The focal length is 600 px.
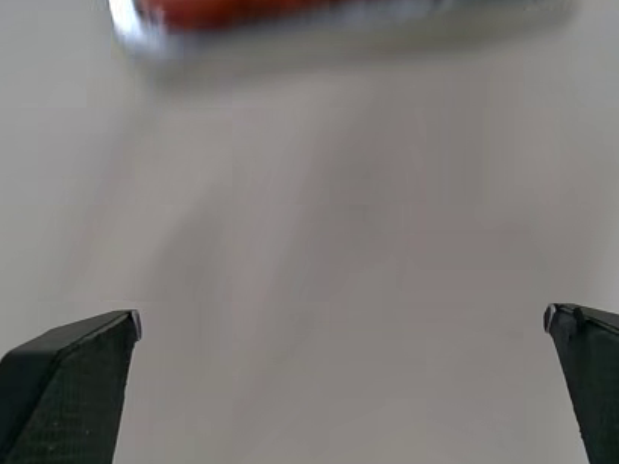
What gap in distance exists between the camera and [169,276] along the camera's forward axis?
142 millimetres

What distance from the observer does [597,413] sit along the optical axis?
0.277 feet

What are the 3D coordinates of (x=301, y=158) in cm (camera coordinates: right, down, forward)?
(-0.2, -1.9, 16.2)

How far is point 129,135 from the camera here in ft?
0.527

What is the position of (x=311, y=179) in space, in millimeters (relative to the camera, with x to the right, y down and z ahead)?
(1, -14, 160)

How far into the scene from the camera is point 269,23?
0.179 metres

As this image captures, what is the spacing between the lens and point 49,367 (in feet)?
0.229

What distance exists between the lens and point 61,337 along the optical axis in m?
0.082

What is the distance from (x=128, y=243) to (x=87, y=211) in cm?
1.4

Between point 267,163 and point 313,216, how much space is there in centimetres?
1.9

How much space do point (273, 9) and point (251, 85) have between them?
2.8 centimetres

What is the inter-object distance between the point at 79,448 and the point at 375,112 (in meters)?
0.123

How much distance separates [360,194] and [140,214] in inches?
2.21

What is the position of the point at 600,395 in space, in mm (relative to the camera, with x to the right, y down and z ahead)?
(42, 23, 84)

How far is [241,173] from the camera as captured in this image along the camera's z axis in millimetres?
159

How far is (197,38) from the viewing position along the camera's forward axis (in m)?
0.174

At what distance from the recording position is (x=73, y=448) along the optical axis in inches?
2.84

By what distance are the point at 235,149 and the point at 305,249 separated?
0.034m
